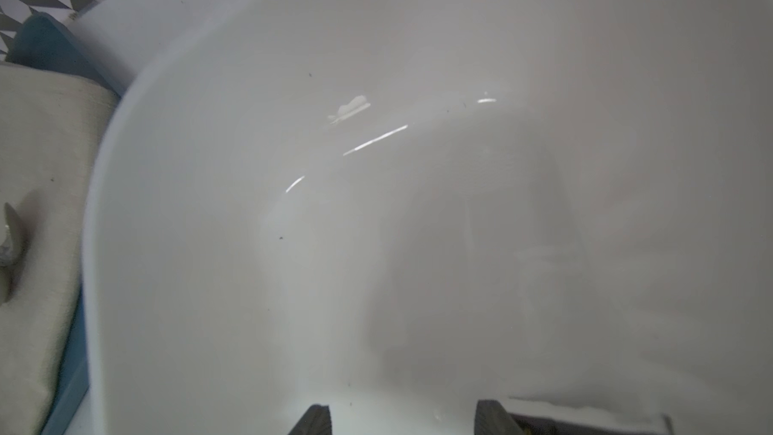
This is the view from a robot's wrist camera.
the blue tray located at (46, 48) left-right relation to gripper: Left.
the beige cloth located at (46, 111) left-right relation to gripper: Left.
the beige cloth height off gripper centerline, wrist view: Up by 7.9 cm.
fingers to the beige cloth forward along the gripper's axis: 13.2 cm.
the blue tray distance along gripper axis: 18.0 cm.
